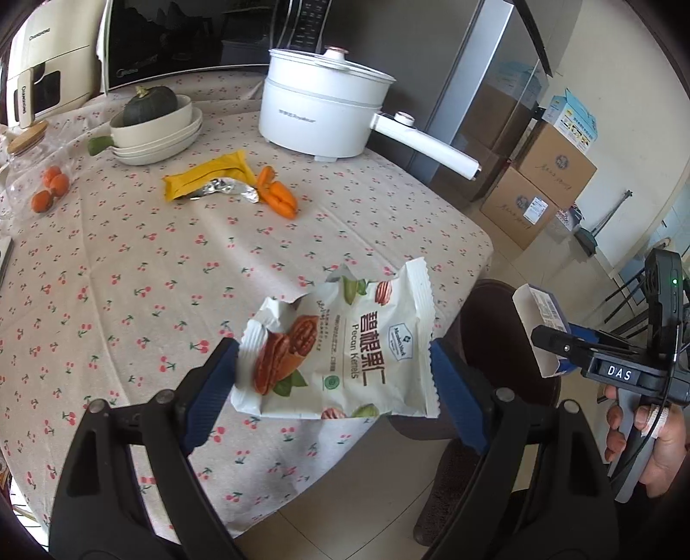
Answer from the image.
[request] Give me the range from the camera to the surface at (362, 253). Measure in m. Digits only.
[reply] 0.306
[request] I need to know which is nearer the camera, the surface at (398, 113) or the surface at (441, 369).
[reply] surface at (441, 369)
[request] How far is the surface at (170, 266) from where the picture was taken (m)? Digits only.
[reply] 0.238
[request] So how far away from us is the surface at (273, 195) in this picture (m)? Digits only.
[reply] 0.308
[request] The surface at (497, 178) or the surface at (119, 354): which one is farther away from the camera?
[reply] surface at (497, 178)
